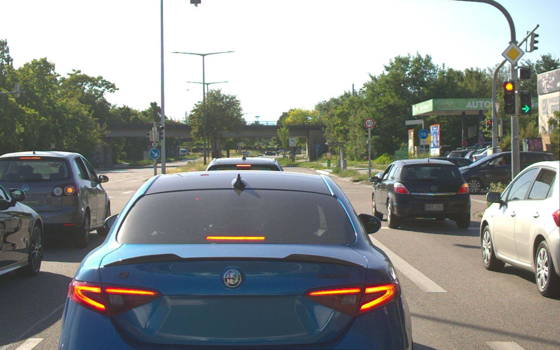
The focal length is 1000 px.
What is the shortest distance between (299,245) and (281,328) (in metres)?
0.39

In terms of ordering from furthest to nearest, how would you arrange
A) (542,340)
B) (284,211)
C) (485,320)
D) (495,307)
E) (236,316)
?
(495,307), (485,320), (542,340), (284,211), (236,316)

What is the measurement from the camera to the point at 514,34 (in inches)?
964

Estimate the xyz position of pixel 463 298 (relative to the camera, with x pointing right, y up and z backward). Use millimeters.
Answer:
(2017, -1376, -10896)

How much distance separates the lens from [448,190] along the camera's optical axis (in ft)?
66.4

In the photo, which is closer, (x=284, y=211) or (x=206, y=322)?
(x=206, y=322)

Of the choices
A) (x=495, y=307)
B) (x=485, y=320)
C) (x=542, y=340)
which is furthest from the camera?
(x=495, y=307)

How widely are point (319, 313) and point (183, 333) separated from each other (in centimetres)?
64

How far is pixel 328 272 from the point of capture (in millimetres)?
4554

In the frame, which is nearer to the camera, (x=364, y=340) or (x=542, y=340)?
(x=364, y=340)

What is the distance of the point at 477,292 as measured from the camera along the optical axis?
11495 mm

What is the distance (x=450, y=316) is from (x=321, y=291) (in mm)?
5276

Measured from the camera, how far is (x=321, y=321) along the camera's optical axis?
4.62 metres

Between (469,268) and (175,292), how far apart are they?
10021 mm

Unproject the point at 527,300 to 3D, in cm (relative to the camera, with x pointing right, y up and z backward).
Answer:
(271, -140, -1087)

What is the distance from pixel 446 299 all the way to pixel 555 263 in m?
1.27

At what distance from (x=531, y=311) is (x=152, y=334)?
6353 mm

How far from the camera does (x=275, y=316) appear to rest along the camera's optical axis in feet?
15.2

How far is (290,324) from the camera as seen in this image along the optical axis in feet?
15.4

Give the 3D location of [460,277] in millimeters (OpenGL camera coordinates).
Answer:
(2345, -1348, -12834)

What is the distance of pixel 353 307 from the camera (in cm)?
464

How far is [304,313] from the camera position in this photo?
4654mm

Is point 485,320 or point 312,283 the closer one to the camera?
point 312,283
